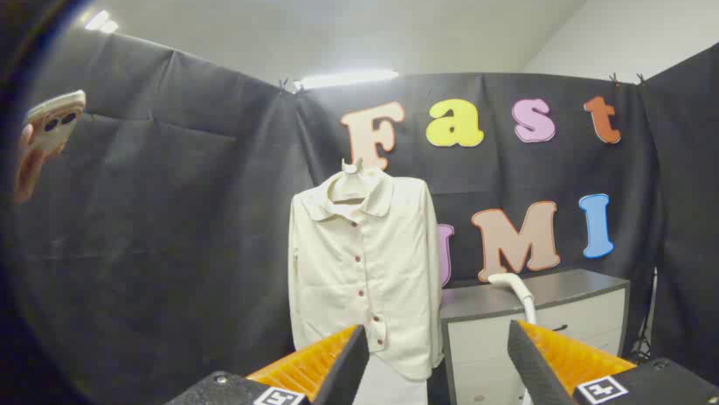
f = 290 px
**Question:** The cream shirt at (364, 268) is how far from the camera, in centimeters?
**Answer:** 71.2 cm

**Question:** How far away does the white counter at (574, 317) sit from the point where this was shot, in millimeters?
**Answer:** 503 mm

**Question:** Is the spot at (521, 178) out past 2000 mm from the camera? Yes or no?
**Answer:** No

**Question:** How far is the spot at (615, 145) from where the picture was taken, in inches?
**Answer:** 34.8 in

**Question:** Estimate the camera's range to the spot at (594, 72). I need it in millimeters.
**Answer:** 1156 mm

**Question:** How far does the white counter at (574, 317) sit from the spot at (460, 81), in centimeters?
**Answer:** 111.8 cm

